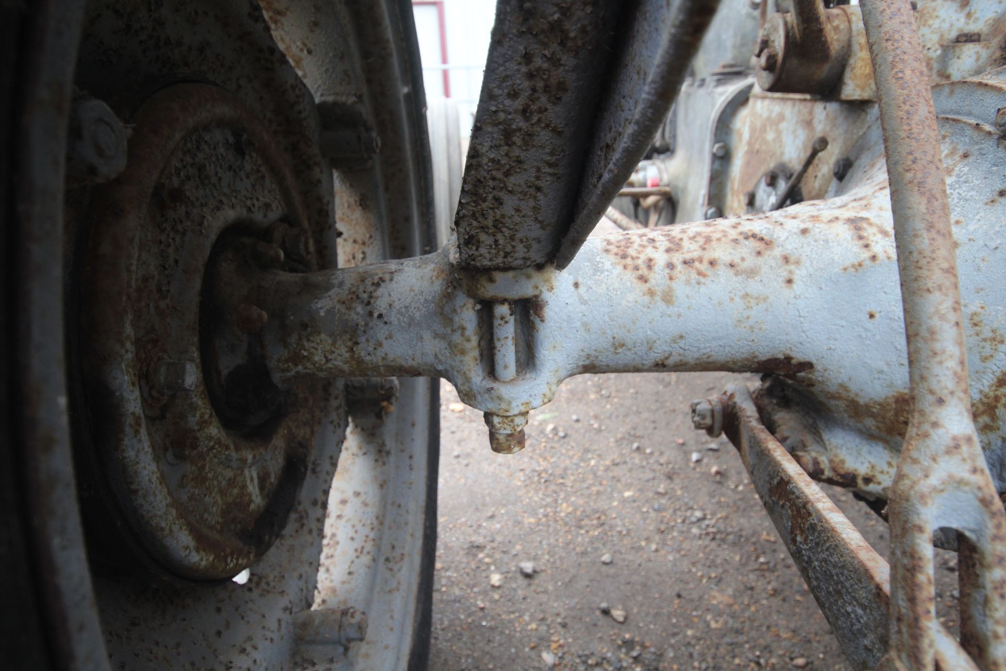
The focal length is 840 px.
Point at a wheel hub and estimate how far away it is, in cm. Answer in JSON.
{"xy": [157, 353], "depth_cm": 56.7}
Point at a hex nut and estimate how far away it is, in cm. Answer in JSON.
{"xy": [95, 143], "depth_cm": 41.9}
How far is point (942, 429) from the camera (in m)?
0.497
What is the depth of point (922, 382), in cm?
50.7
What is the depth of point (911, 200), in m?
0.524
